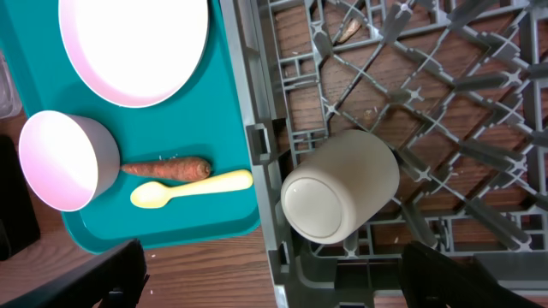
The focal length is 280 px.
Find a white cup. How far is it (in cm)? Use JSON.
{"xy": [339, 186], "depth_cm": 17.2}
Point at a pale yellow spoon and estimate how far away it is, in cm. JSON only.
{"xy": [152, 193], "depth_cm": 33.3}
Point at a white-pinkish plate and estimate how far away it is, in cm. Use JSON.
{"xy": [134, 39], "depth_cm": 31.4}
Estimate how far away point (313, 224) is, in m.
0.186
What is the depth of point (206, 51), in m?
0.296
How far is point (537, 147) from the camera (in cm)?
22.3
